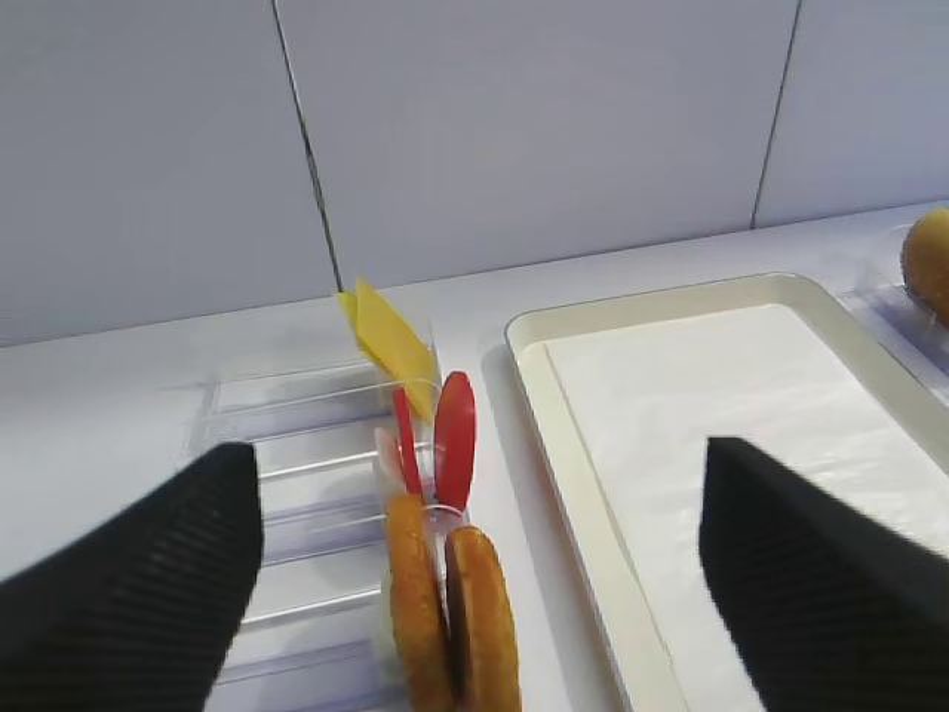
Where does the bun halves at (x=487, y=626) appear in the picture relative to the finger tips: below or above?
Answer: below
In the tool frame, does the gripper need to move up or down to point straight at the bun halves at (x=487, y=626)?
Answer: down
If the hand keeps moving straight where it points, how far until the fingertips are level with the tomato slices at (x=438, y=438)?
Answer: 11.3in
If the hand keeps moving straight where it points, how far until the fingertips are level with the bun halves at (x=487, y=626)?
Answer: 4.7in
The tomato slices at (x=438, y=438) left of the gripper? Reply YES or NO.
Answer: YES
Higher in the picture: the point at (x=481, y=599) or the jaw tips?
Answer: the jaw tips
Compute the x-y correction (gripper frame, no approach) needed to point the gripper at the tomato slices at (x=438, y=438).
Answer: 0.8in to the left / 6.2in down
